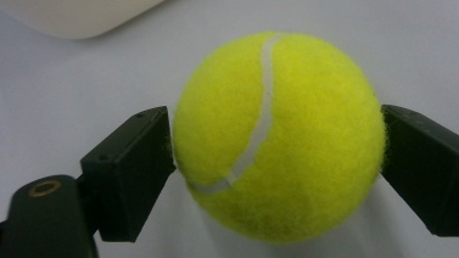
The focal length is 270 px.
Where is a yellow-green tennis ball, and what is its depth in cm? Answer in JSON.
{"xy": [280, 129], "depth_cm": 6.9}
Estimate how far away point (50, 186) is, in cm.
6.3
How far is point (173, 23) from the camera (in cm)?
14.2
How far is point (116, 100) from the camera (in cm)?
13.4
